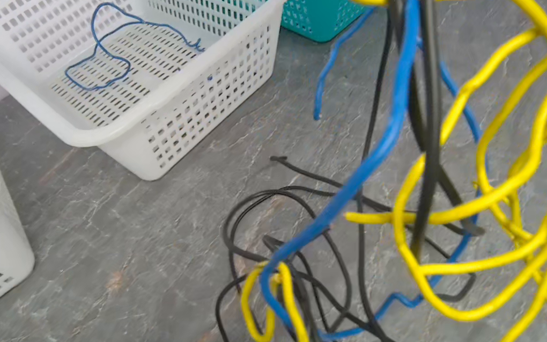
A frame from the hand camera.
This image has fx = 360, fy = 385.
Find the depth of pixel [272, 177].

35.3 centimetres.

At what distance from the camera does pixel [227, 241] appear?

31.7 centimetres.

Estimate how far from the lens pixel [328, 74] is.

42.9 centimetres.

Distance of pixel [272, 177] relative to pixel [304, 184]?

3.3 centimetres.

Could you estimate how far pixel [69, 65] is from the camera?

51.2 centimetres.

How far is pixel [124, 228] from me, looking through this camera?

34.3 centimetres.

